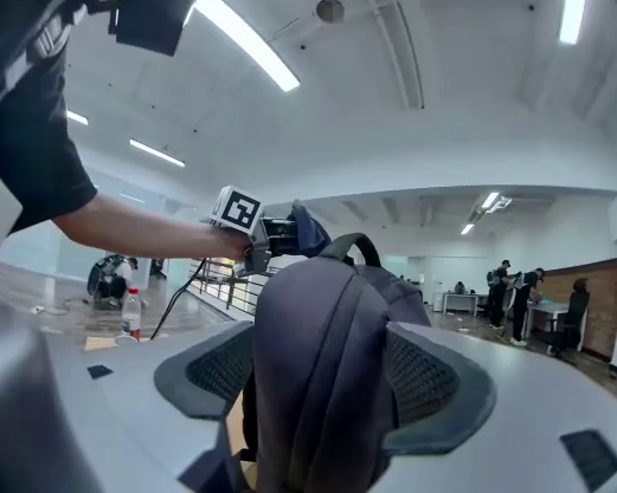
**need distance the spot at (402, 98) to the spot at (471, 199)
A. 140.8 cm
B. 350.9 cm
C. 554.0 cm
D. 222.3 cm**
B. 350.9 cm

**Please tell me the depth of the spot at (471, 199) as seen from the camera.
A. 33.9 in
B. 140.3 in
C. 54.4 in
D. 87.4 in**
B. 140.3 in

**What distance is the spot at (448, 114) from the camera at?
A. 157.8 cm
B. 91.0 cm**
A. 157.8 cm

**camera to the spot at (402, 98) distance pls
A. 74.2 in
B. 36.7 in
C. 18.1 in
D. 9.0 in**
A. 74.2 in

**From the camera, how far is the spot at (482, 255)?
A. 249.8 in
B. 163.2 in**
B. 163.2 in

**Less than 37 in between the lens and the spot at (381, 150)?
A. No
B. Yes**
A. No

